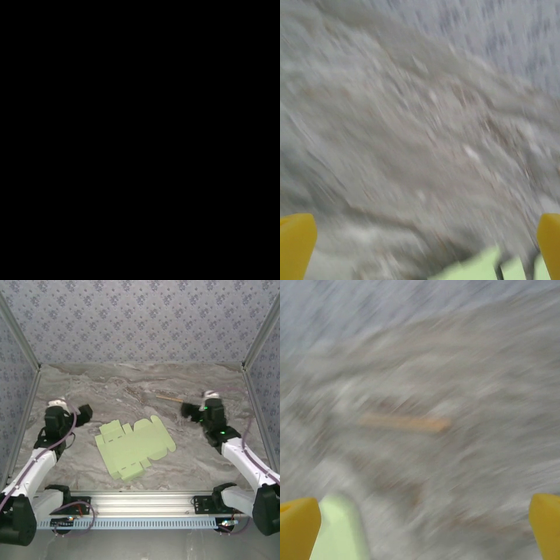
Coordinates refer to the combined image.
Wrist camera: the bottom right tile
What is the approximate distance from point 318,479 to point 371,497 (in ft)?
0.294

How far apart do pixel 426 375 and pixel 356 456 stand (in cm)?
16.4

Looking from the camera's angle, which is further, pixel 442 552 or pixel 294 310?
pixel 294 310

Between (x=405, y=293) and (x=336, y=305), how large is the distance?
147 millimetres

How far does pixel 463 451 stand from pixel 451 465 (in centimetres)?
2.3

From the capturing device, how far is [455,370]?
0.356m

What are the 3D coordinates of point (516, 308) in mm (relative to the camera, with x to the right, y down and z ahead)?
(171, -196, 395)

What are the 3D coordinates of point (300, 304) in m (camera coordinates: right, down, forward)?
(-0.247, -0.239, 0.470)

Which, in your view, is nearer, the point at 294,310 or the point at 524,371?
the point at 524,371

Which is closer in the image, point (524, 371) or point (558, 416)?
point (558, 416)

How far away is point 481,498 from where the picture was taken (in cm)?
24.6

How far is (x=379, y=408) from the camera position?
1.170ft

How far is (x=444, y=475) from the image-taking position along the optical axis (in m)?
0.271

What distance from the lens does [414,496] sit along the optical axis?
10.54 inches

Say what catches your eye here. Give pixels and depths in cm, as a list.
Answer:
- stick (403, 423): 32.9 cm
- paper box (339, 530): 27.0 cm

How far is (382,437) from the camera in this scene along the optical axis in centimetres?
32.6

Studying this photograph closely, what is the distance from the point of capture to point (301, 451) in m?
0.354

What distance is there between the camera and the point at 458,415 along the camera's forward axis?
1.018 ft
